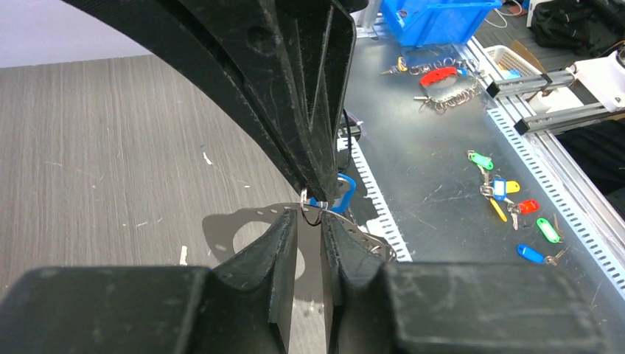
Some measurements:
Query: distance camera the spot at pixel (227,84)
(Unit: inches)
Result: 4.1 inches.
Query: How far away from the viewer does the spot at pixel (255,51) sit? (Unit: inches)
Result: 3.6 inches.
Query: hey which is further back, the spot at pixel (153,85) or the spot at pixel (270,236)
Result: The spot at pixel (153,85).
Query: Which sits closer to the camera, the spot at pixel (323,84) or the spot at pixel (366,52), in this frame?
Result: The spot at pixel (323,84).
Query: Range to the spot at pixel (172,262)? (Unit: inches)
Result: 18.4 inches.
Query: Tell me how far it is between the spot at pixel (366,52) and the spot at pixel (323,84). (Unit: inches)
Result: 27.2 inches.
